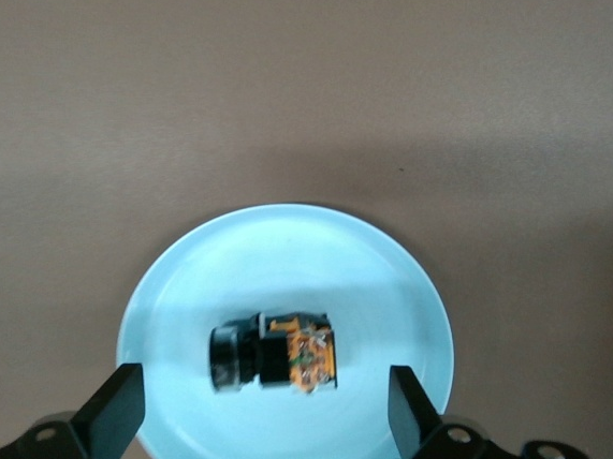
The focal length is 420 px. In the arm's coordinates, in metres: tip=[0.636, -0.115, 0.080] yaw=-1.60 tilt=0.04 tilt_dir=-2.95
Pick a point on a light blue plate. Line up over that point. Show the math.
Light blue plate: at (271, 258)
Where the gripper would land: (271, 338)
Error right in the image ~ 0.000 m
Error up in the image ~ 0.037 m
Image right, in the arm's axes = (cos(yaw), sin(yaw)) = (cos(-1.60), sin(-1.60)) = (-0.029, -1.000)
Image up, in the arm's axes = (-sin(yaw), cos(yaw)) = (1.000, -0.029)
Move = error right * image right + error up * image up = 0.000 * (-0.029, -1.000) + 0.037 * (1.000, -0.029) = (0.037, -0.001) m
Goal = tip + move = (0.636, -0.115) + (0.037, -0.001) = (0.673, -0.116) m
Distance to move = sqrt(0.037**2 + (-0.001)**2) = 0.037 m
Lined up already (within 0.02 m)? 0.037 >= 0.02, so no
